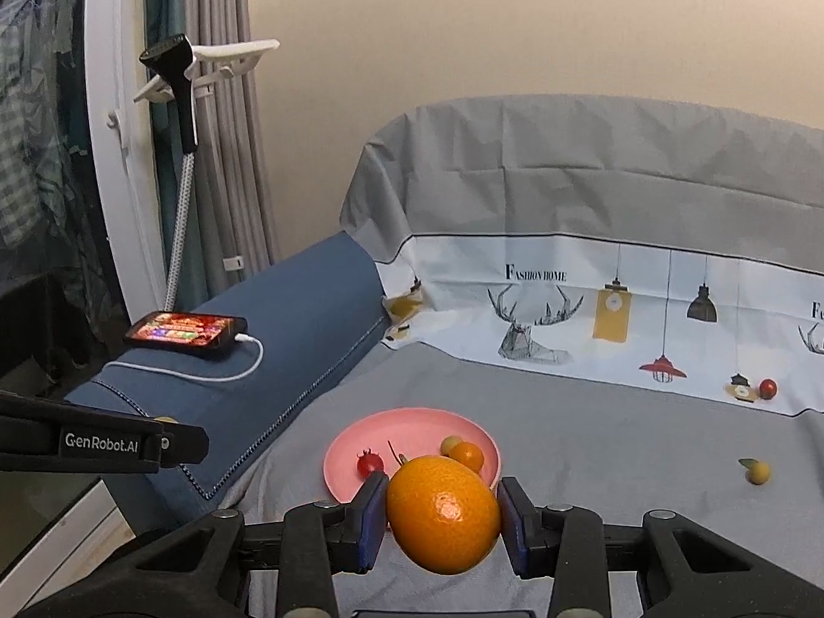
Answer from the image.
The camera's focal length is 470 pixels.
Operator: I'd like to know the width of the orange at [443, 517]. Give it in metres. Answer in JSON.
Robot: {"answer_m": 0.034}
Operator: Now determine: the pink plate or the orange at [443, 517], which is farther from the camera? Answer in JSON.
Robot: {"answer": "pink plate"}
